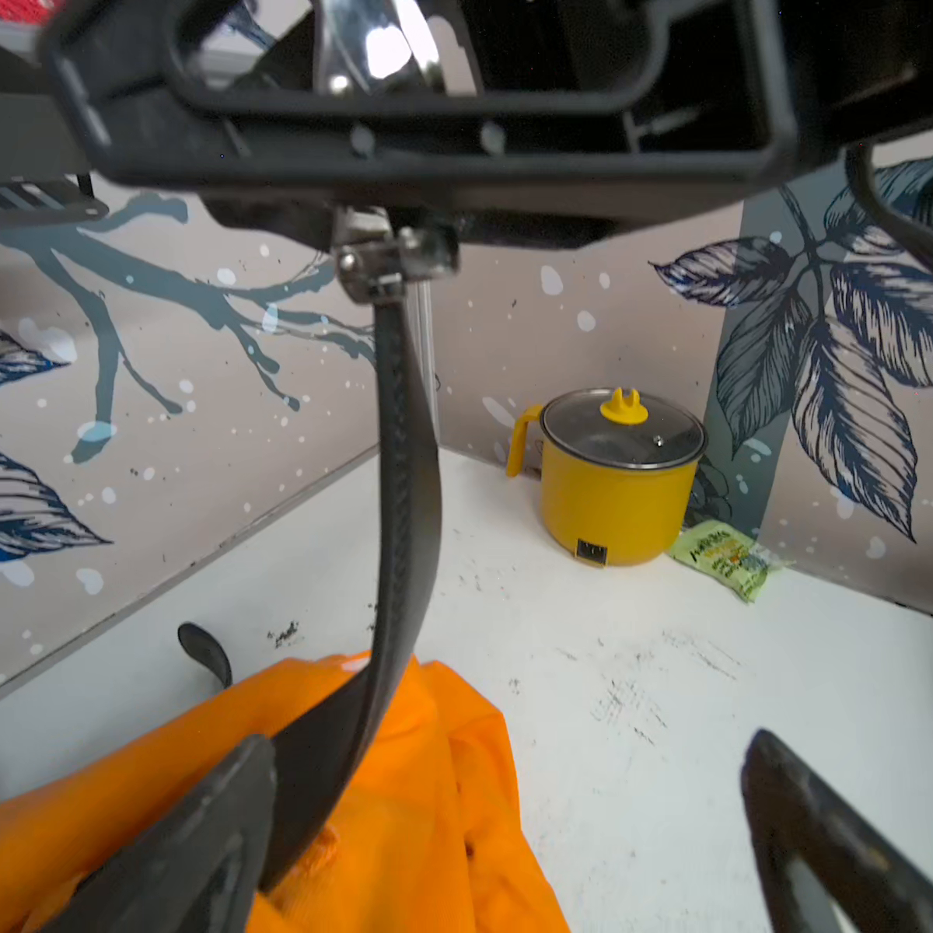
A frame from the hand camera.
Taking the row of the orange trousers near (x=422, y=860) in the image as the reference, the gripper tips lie above it.
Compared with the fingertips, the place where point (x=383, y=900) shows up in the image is lower.
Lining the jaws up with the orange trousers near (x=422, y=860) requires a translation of 41 millimeters to the left and 201 millimeters down.
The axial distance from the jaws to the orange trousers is 87 millimeters.
